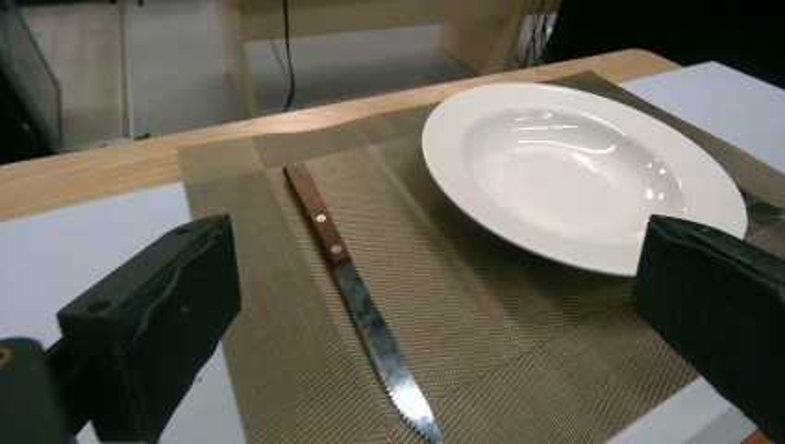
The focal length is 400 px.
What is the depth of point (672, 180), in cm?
28.8
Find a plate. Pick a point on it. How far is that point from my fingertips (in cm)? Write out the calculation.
Where the fingertips would meet: at (428, 229), depth ≈ 11.2 cm
Plate: at (580, 171), depth ≈ 31.9 cm
Forward = object depth − fingertip depth = 31.9 − 11.2 = 20.7 cm
Right of the fingertips ≈ 14.0 cm
Down from the fingertips ≈ -4.3 cm
Total distance = √(forward² + right² + down²) = √(20.7² + 14.0² + (-4.3)²) = 25.4 cm
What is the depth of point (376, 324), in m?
0.214
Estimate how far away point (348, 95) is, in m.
1.805
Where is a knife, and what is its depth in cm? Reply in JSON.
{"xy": [358, 300], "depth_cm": 22.3}
